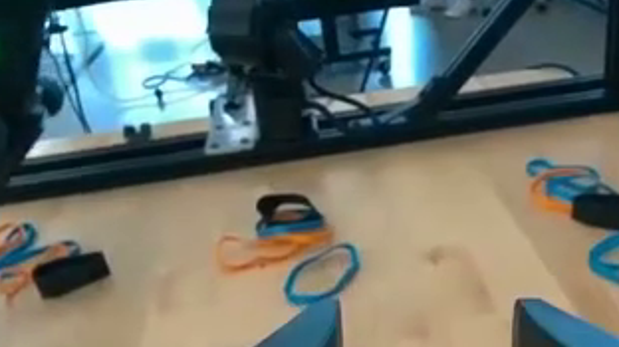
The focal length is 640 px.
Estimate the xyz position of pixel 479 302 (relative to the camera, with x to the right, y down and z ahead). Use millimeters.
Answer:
(113, 86, 412)

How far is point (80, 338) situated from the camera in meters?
0.448

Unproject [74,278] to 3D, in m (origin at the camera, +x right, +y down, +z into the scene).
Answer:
(-0.178, 0.081, 0.504)

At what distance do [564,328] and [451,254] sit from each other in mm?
388

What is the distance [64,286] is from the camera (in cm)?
50.1

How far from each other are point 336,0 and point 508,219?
2.643ft

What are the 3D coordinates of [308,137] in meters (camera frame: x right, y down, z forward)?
(0.001, -0.036, 0.675)

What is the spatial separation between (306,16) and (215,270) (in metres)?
0.819

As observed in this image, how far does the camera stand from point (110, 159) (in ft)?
2.359

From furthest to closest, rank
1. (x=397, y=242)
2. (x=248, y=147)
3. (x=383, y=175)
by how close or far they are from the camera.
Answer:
(x=248, y=147)
(x=383, y=175)
(x=397, y=242)

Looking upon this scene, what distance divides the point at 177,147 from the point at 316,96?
0.160 metres

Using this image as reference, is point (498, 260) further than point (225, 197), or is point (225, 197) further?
point (225, 197)

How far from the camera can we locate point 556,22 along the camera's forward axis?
3.538 metres

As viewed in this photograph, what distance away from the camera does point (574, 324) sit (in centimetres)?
8.9

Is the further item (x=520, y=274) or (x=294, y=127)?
(x=294, y=127)

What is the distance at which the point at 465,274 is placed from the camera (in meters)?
0.443

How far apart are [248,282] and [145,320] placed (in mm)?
76

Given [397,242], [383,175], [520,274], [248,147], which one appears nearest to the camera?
[520,274]

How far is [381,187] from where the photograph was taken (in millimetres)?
583

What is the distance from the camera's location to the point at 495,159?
0.604 meters

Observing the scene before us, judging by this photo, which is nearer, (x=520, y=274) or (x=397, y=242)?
(x=520, y=274)

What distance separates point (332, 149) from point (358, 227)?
0.160 m

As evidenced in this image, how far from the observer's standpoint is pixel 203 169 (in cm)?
67.3
